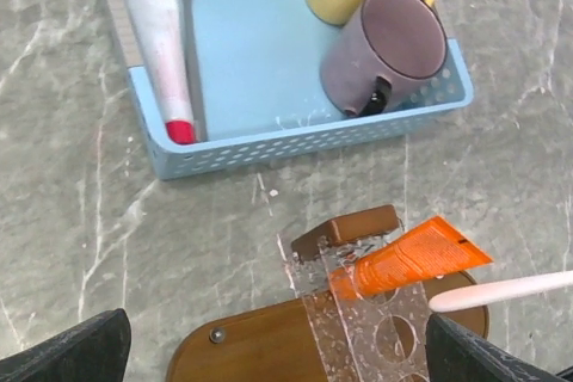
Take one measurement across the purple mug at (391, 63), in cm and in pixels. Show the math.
Actual size ≈ 8.4 cm
Edge pixels: (344, 27), (422, 86)
Size in pixels = √((422 - 344)² + (86 - 27)²) = 98 px
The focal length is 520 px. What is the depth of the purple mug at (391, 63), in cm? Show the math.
Distance = focal length · actual size / size in pixels = 520 · 8.4 / 98 = 44.6 cm
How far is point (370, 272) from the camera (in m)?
0.367
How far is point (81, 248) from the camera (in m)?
0.388
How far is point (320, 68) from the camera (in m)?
0.500
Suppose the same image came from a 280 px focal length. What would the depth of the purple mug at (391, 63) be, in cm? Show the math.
Distance = focal length · actual size / size in pixels = 280 · 8.4 / 98 = 24.0 cm
